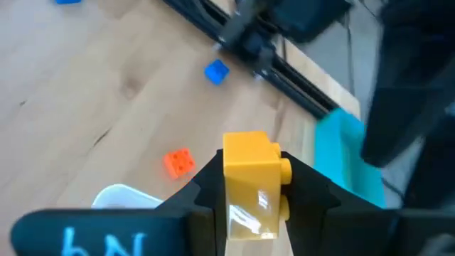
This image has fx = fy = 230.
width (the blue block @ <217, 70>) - 3.9 centimetres.
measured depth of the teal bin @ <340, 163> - 41.7 centimetres.
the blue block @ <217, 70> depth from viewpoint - 41.3 centimetres.
